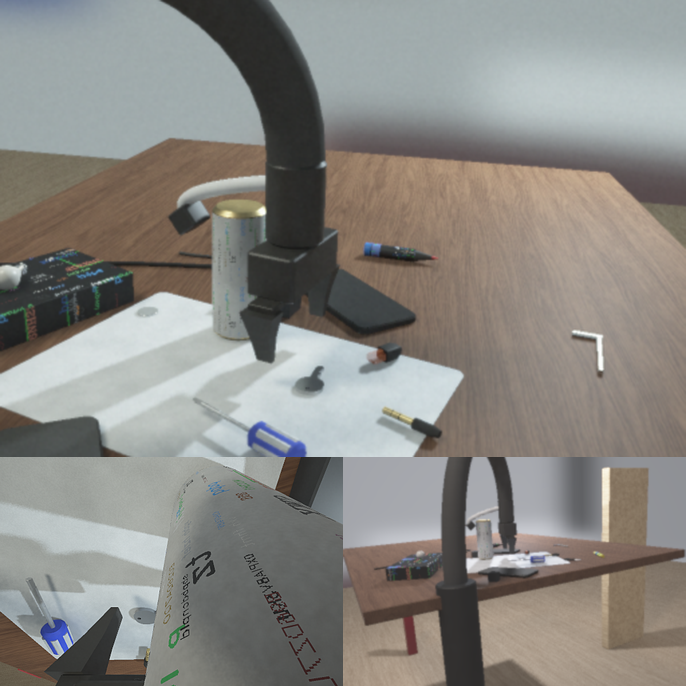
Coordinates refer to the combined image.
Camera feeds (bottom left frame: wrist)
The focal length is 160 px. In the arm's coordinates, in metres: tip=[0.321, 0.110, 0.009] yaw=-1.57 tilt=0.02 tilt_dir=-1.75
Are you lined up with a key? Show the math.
Key: pixel (145, 615)
Going straight down, the gripper lands at: (178, 591)
Gap right in the picture ≈ -0.038 m
Gap up in the picture ≈ -0.033 m
Picture right, in the arm's axes = (cos(yaw), sin(yaw)) = (cos(-1.57), sin(-1.57)) = (0.001, -1.000)
Picture up, in the arm's axes = (-sin(yaw), cos(yaw)) = (1.000, 0.001)
Move = gap right × picture right + gap up × picture up = -0.038 × (0.001, -1.000) + (-0.033) × (1.000, 0.001) = (-0.033, 0.038) m
Goal = tip + move = (0.321, 0.110) + (-0.033, 0.038) = (0.288, 0.148) m
Length of the move = √((-0.033)² + 0.038²) = 0.050 m
Lined up (within 0.02 m)? 0.050 ≥ 0.02, so no
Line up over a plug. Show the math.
Plug: pixel (146, 657)
Going straight down, the gripper lands at: (178, 591)
Gap right in the picture ≈ -0.052 m
Gap up in the picture ≈ -0.127 m
Picture right, in the arm's axes = (cos(yaw), sin(yaw)) = (cos(-1.57), sin(-1.57)) = (0.001, -1.000)
Picture up, in the arm's axes = (-sin(yaw), cos(yaw)) = (1.000, 0.001)
Move = gap right × picture right + gap up × picture up = -0.052 × (0.001, -1.000) + (-0.127) × (1.000, 0.001) = (-0.127, 0.052) m
Goal = tip + move = (0.321, 0.110) + (-0.127, 0.052) = (0.194, 0.162) m
Length of the move = √((-0.127)² + 0.052²) = 0.137 m
Lined up before moving (within 0.02 m)? 0.137 ≥ 0.02, so no
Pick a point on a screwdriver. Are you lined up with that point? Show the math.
Screwdriver: pixel (54, 631)
Going straight down, the gripper lands at: (178, 591)
Gap right in the picture ≈ -0.131 m
Gap up in the picture ≈ -0.038 m
Picture right, in the arm's axes = (cos(yaw), sin(yaw)) = (cos(-1.57), sin(-1.57)) = (0.001, -1.000)
Picture up, in the arm's axes = (-sin(yaw), cos(yaw)) = (1.000, 0.001)
Move = gap right × picture right + gap up × picture up = -0.131 × (0.001, -1.000) + (-0.038) × (1.000, 0.001) = (-0.038, 0.131) m
Goal = tip + move = (0.321, 0.110) + (-0.038, 0.131) = (0.283, 0.241) m
Length of the move = √((-0.038)² + 0.131²) = 0.136 m
Lined up (within 0.02 m)? 0.136 ≥ 0.02, so no
